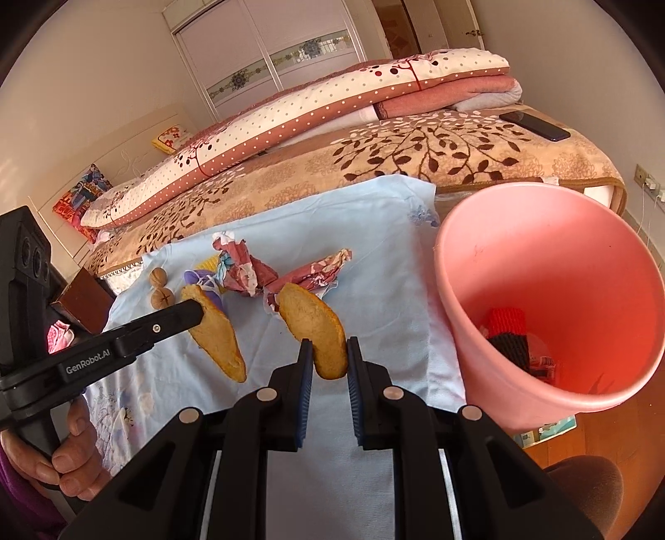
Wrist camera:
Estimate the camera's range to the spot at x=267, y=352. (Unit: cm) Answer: 20.9 centimetres.
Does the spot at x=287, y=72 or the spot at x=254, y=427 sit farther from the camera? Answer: The spot at x=287, y=72.
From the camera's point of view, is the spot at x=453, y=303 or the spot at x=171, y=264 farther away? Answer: The spot at x=171, y=264.
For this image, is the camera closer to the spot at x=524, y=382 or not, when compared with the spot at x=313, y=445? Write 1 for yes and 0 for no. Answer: 1
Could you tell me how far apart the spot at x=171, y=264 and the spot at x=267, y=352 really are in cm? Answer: 30.7 centimetres.
